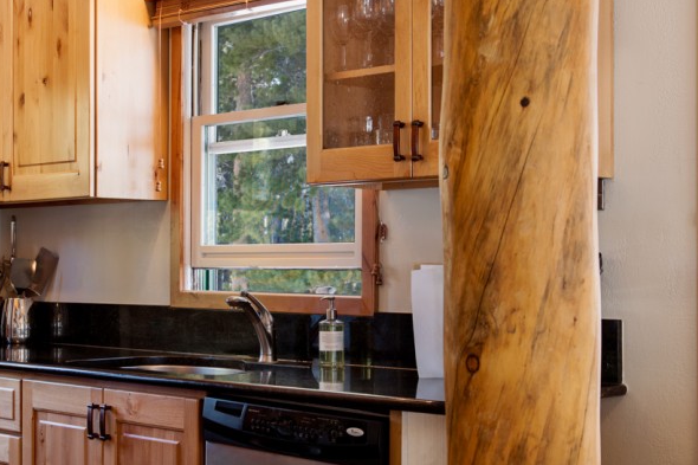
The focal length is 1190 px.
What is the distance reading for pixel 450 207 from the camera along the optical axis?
4.35 feet

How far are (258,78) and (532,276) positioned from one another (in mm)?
2743

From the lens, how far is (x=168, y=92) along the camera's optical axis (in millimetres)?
4150

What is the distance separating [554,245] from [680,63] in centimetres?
168

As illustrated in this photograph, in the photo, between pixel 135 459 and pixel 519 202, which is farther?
pixel 135 459

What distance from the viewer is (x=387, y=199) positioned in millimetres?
3438

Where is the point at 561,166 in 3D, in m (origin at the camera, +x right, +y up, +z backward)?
(0.23, 0.07, -1.28)

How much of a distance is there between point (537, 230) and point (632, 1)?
1.78 metres

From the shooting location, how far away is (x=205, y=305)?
4025 millimetres

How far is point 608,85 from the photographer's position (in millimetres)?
2907

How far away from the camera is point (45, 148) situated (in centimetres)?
409

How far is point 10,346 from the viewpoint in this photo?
4365 millimetres

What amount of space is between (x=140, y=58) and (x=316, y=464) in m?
1.87

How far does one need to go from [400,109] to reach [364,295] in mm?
692

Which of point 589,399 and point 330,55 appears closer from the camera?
point 589,399

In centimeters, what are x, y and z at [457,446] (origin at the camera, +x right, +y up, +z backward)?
(12, -24, -132)

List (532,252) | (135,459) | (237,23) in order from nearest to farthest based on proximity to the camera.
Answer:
(532,252) → (135,459) → (237,23)

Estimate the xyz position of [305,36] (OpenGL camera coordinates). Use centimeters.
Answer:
(-13, 60, -368)

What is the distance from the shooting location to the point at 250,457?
2878 mm

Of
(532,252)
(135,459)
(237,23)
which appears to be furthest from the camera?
(237,23)

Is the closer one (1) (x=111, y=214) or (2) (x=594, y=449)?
(2) (x=594, y=449)

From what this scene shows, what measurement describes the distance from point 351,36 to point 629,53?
28.6 inches

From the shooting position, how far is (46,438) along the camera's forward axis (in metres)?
3.47
